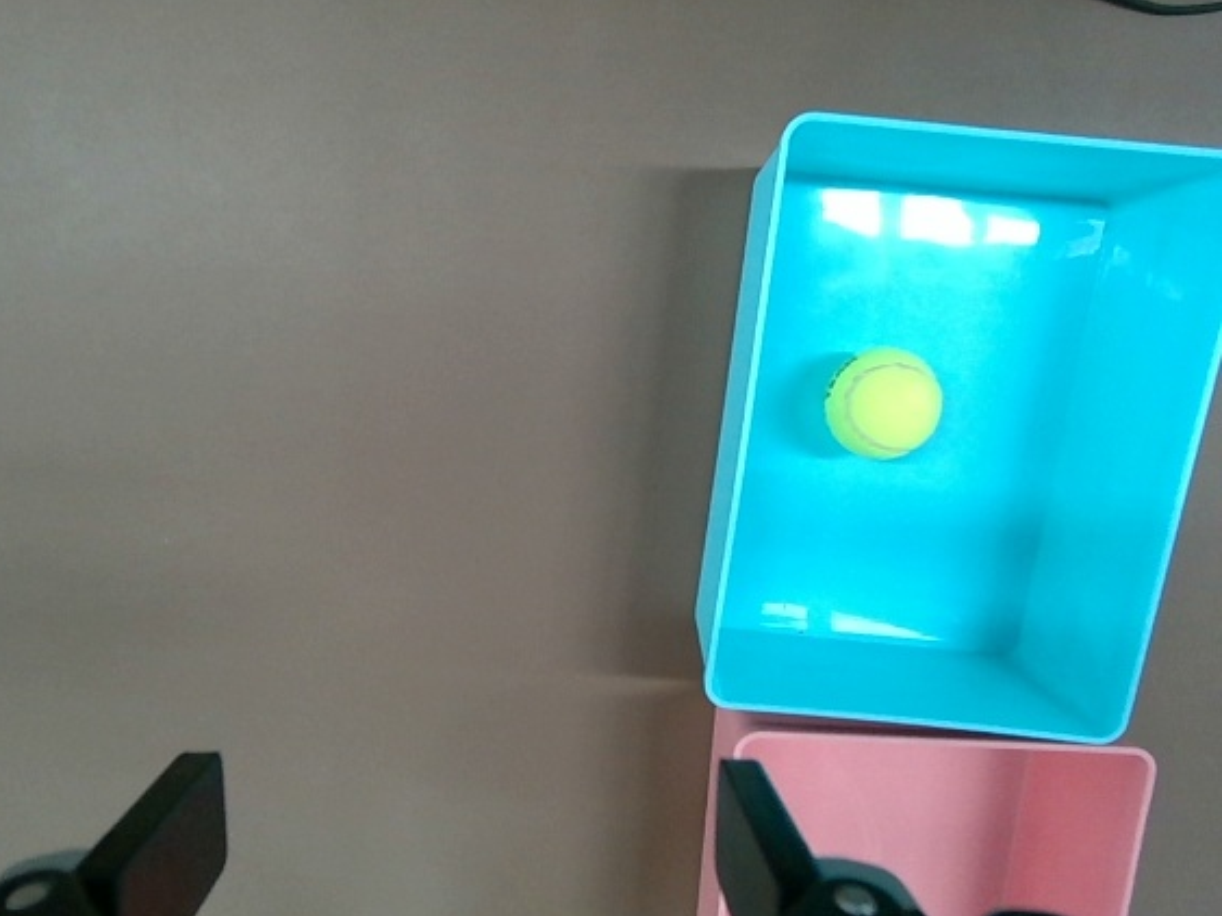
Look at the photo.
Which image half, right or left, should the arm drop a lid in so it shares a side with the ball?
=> right
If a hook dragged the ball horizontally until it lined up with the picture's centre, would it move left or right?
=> left
